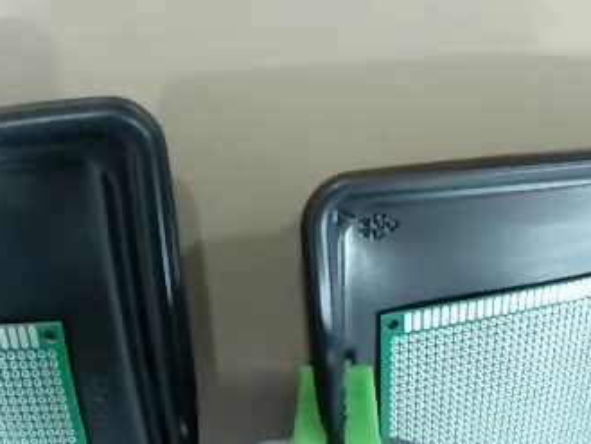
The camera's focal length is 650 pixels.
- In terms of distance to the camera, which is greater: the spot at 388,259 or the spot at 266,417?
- the spot at 266,417
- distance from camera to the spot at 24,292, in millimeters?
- 137 mm
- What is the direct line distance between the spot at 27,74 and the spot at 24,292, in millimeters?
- 48 mm
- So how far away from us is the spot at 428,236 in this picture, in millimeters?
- 144 mm
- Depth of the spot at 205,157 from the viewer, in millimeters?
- 140 mm
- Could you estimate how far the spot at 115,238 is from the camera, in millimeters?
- 137 mm
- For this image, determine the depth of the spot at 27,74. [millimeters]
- 126 mm
